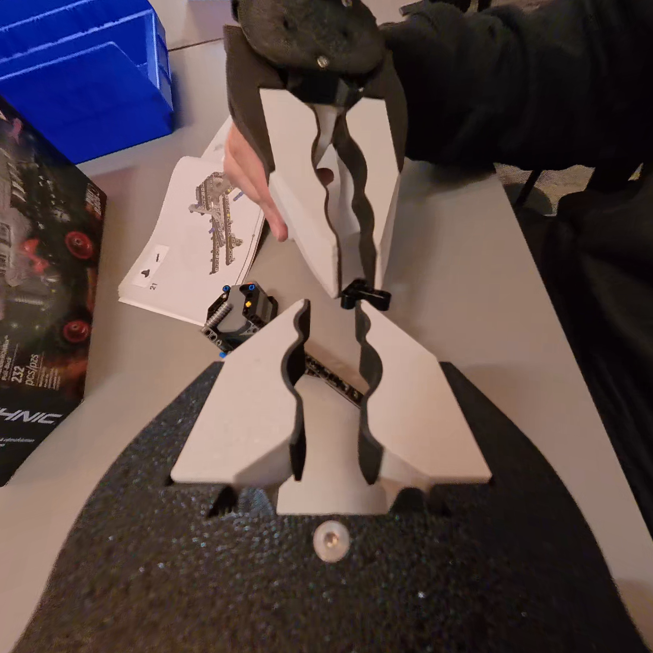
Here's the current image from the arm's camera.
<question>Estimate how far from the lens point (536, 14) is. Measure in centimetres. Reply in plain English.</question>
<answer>Somewhere near 24.3 cm.</answer>
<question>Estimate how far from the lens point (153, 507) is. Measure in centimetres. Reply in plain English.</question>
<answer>Somewhere near 5.8 cm.</answer>
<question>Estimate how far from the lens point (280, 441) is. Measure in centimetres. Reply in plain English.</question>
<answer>Somewhere near 7.0 cm.</answer>
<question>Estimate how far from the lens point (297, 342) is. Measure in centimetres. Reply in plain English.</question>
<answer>Somewhere near 10.5 cm.</answer>
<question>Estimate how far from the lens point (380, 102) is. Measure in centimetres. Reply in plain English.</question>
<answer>Somewhere near 16.4 cm.</answer>
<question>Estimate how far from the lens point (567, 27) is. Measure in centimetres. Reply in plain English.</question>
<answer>Somewhere near 23.6 cm.</answer>
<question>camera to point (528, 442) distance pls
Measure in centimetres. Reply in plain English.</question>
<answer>I'd say 6.9 cm.</answer>
